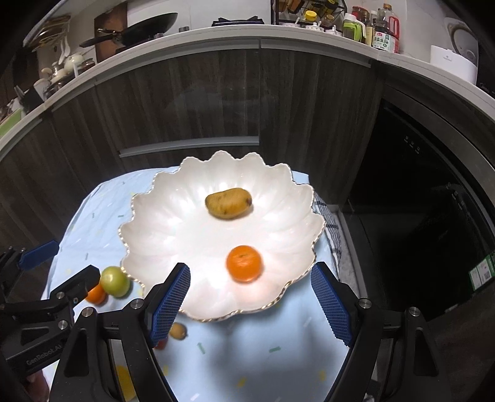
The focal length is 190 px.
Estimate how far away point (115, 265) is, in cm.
25.6
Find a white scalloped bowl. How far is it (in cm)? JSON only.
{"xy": [161, 235], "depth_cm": 28.2}
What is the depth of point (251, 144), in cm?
64.1
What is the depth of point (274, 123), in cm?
57.8
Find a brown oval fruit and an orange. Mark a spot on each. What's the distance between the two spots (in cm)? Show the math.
Brown oval fruit: pixel (228, 203), depth ≈ 29.3 cm
Orange: pixel (243, 263), depth ≈ 22.4 cm
Difference in the image plane ≈ 7.9 cm
Depth difference = 29.3 - 22.4 = 6.9 cm
Straight-line distance = sqrt(difference in the image plane^2 + depth difference^2) = sqrt(7.9^2 + 6.9^2) = 10.5 cm
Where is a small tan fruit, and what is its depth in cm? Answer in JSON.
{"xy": [177, 331], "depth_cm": 18.8}
